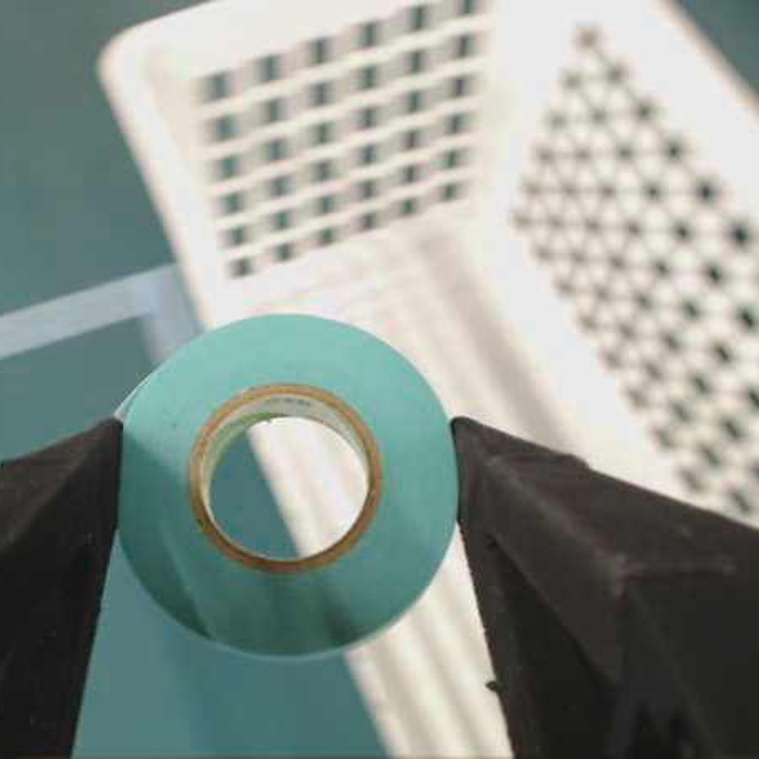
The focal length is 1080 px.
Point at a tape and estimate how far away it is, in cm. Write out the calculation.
Pixel: (263, 367)
Edge pixels: (286, 315), (290, 654)
Apparent span = sqrt((290 - 286)^2 + (654 - 315)^2) = 339 px
Real span: about 5.2 cm
Depth = focal length * real span / apparent span = 1080 * 5.2 / 339 = 16.6 cm
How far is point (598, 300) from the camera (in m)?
0.344
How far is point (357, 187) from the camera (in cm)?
36.2
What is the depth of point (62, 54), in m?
0.461
